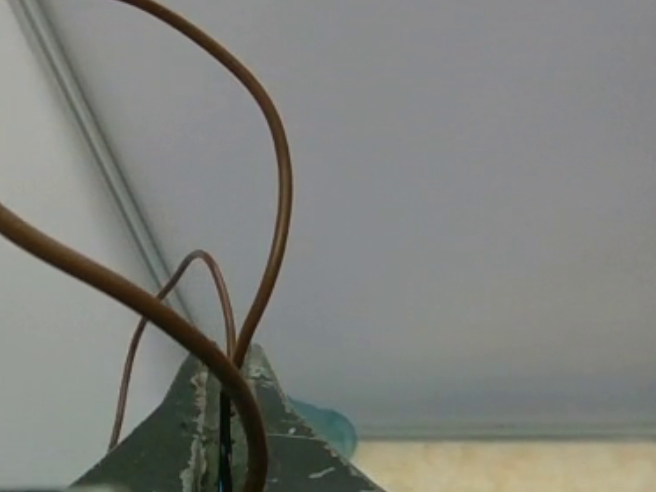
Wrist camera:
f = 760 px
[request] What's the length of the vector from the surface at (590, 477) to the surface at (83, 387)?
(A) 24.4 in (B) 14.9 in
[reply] (A) 24.4 in
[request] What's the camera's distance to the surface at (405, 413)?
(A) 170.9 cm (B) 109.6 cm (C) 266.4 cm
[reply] (B) 109.6 cm
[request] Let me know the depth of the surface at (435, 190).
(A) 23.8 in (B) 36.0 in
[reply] (B) 36.0 in
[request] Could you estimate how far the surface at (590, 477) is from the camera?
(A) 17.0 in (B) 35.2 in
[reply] (B) 35.2 in
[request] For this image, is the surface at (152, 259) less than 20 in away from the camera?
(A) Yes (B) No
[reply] (B) No
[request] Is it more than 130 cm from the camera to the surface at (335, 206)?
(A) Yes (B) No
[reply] (B) No
